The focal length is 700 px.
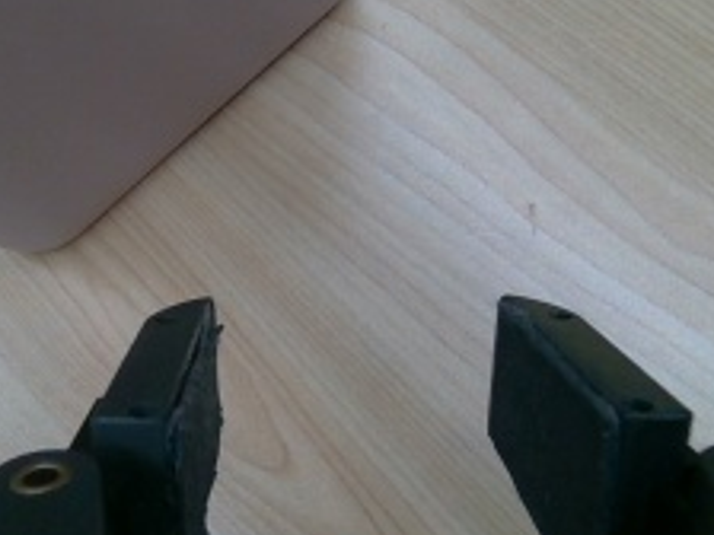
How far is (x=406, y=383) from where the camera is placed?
0.634 feet

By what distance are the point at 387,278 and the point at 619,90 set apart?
0.307 feet

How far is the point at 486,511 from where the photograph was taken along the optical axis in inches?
7.22

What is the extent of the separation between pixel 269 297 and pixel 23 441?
0.081 meters

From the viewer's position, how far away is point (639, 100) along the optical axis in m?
0.221

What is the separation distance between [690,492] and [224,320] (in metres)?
0.146

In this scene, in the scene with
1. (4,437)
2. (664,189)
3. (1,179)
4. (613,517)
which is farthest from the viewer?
(664,189)

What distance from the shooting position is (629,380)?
0.078 meters

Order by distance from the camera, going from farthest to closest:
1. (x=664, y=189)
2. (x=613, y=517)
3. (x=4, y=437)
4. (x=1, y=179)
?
1. (x=664, y=189)
2. (x=4, y=437)
3. (x=1, y=179)
4. (x=613, y=517)

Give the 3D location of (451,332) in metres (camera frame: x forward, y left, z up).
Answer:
(0.198, -0.026, -0.019)

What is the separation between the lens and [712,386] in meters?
0.194

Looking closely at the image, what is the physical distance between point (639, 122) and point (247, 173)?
0.119 meters

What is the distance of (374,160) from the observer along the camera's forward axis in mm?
214

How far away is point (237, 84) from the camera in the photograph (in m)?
0.210

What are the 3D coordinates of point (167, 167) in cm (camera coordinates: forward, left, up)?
(21.2, 5.9, 3.1)

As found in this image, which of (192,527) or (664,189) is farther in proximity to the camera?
(664,189)

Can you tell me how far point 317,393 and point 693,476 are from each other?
130mm

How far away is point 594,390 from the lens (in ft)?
0.251

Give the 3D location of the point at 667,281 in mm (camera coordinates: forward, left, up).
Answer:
(203, -87, -4)

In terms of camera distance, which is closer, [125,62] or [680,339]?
[125,62]

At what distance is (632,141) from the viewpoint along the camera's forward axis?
0.710 feet

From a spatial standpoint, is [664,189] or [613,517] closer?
[613,517]
